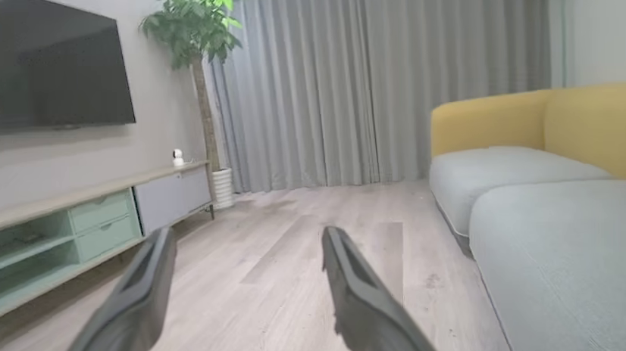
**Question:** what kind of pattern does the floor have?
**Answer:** it has a pale wood-grain look laid out in planks.

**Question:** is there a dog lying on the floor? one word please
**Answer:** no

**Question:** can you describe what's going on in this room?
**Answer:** it's a tidy living room with a yellow and grey sofa on the right and a tv on the wall above a low cabinet on the left. a tall plant in a white pot stands in the corner by closed grey curtains. two dark gripper fingers reach in from the bottom over an open stretch of floor.

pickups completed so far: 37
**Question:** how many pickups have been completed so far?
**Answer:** 37 pickups

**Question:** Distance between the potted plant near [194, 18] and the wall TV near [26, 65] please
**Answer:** About 1.49 metres

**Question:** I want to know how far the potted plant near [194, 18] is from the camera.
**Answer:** About 2.95 metres

